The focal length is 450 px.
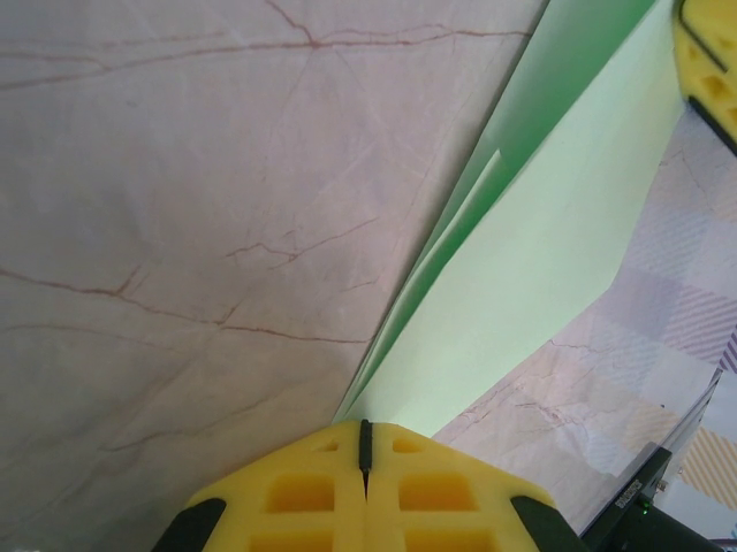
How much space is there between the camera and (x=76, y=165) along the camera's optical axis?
4.6 cm

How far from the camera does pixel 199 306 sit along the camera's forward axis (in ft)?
0.199

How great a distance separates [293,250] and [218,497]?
37 mm

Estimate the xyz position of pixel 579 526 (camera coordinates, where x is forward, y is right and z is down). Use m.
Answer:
(0.297, 0.145, 0.165)

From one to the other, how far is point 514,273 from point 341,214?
0.061m

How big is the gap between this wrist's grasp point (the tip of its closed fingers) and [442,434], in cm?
3.5

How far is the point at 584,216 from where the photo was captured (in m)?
0.131

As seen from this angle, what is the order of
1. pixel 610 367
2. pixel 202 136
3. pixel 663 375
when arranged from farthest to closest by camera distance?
1. pixel 663 375
2. pixel 610 367
3. pixel 202 136

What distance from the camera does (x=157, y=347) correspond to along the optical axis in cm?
5.9

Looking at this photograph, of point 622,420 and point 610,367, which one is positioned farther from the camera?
point 622,420

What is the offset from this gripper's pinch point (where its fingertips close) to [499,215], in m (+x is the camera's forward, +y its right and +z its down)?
(0.008, 0.030, -0.049)

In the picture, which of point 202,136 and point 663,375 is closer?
point 202,136

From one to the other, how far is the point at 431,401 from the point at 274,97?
0.263ft

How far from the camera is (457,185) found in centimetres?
8.8

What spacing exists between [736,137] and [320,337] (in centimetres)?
15.3

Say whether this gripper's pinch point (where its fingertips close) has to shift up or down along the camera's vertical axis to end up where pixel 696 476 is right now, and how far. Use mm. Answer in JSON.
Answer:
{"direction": "down", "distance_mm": 227}

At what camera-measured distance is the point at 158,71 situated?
0.158 feet

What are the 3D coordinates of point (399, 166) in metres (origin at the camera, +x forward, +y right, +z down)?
(0.076, 0.006, -0.019)

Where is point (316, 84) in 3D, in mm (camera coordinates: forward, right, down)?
(61, -6, -26)

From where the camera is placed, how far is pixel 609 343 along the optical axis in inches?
7.62

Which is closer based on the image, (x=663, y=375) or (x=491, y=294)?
(x=491, y=294)

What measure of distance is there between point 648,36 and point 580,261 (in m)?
0.064

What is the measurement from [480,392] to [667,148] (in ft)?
0.369

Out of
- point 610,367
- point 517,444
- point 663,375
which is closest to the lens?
point 517,444

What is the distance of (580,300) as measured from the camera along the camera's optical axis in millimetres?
153

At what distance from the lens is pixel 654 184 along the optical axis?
0.162m

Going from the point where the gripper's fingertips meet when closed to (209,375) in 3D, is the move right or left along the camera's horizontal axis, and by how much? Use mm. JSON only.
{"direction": "left", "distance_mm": 23}
